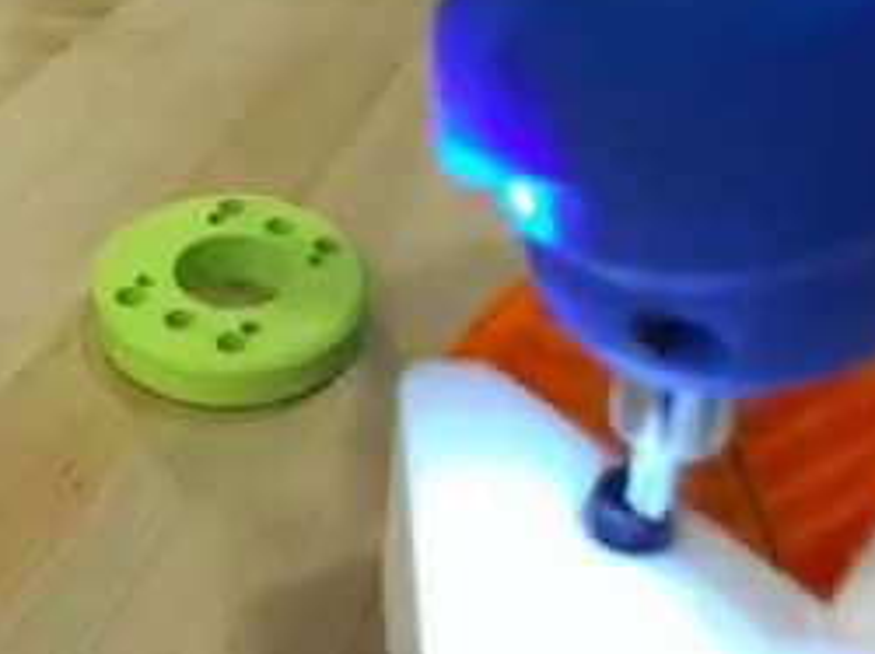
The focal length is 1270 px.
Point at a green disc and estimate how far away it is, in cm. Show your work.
Position in the image: (229, 278)
Edge pixels: (92, 302), (362, 302)
Size in the image = 362 - 92 = 270 px
Real size ≈ 8.4 cm
Distance = focal length * real size / size in the image = 1270 * 8.4 / 270 = 39.5 cm
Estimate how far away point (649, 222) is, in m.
0.104
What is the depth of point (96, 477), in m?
0.364
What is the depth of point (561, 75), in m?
0.105
